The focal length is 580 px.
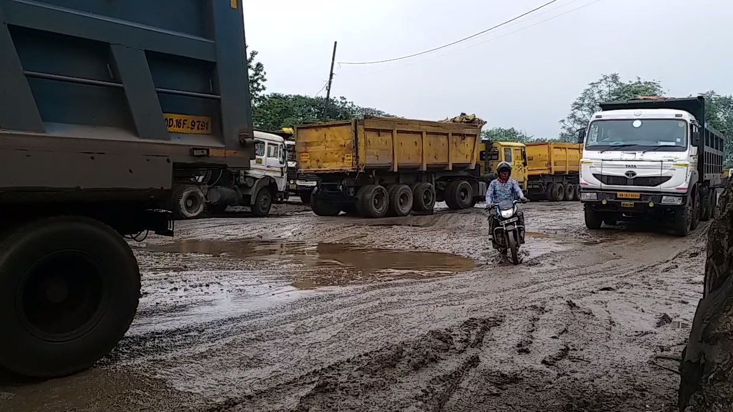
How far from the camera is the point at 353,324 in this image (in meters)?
4.94

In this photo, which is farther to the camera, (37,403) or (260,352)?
(260,352)

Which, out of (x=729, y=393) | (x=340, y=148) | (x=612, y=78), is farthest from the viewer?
(x=612, y=78)

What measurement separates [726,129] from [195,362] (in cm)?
4705

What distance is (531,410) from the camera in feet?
10.1

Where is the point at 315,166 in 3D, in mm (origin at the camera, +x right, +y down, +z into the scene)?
(-1453, -1119, 16483)

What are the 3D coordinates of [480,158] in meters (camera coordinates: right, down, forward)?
(4.20, -1.75, 21.15)

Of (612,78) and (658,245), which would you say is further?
(612,78)

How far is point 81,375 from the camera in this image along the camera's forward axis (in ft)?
11.8

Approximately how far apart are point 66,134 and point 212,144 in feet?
3.44

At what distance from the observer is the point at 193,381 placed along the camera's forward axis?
3.56 metres

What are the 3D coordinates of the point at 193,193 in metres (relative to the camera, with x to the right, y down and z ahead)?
(-4.62, -0.34, 15.43)

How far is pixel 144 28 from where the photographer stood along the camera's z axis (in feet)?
12.5

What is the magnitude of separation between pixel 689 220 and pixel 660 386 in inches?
383

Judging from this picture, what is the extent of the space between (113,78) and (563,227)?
12.0 m

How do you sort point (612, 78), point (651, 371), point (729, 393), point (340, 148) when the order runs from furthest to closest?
point (612, 78)
point (340, 148)
point (651, 371)
point (729, 393)

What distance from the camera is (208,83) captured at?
4257mm

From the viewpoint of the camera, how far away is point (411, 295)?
6.16 meters

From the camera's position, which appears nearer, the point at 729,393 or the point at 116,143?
the point at 729,393

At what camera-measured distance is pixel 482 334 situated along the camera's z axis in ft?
15.2

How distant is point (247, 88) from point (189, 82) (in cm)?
48

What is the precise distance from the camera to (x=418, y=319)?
5119mm

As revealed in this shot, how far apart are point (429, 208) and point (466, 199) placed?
2568 mm
